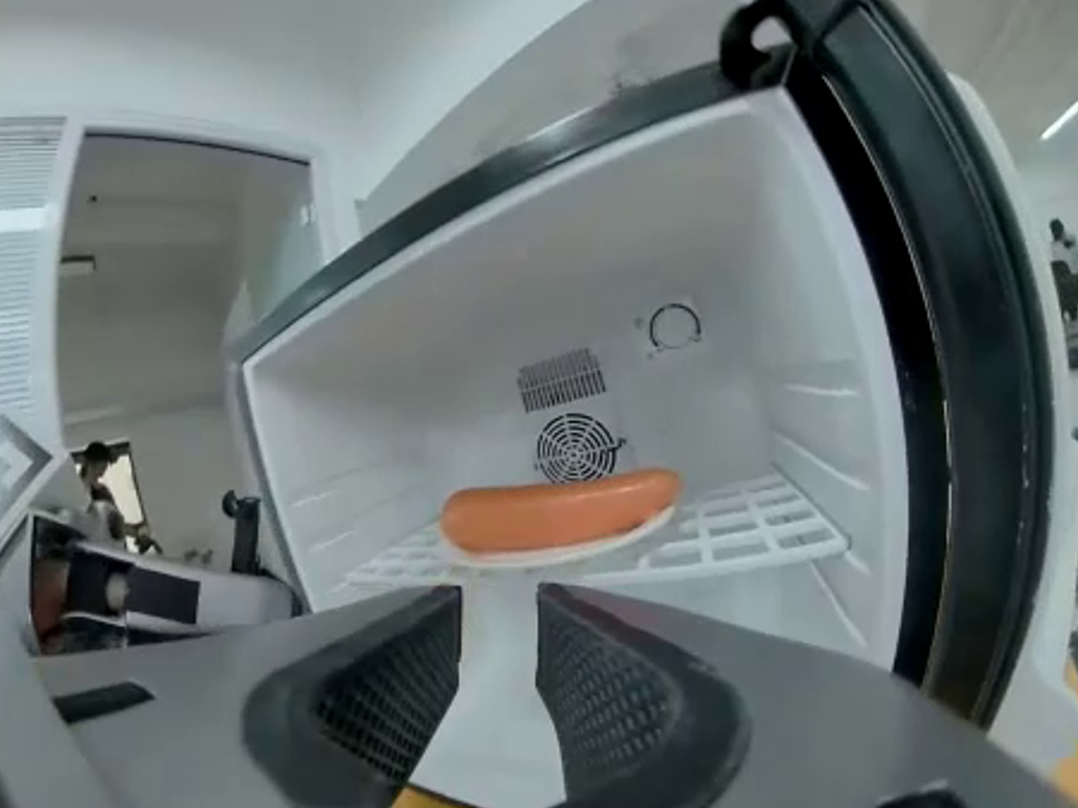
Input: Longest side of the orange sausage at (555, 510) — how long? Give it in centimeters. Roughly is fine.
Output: approx. 16cm
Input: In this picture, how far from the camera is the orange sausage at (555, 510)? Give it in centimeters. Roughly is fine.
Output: approx. 22cm
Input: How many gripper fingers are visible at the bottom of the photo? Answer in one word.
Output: Two
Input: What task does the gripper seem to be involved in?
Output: Handling food in a fridge
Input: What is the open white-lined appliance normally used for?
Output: It is used to keep food and drinks cold.
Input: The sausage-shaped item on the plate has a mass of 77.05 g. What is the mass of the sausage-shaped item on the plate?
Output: 77.05 g
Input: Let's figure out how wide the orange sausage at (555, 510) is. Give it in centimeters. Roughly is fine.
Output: approx. 4cm
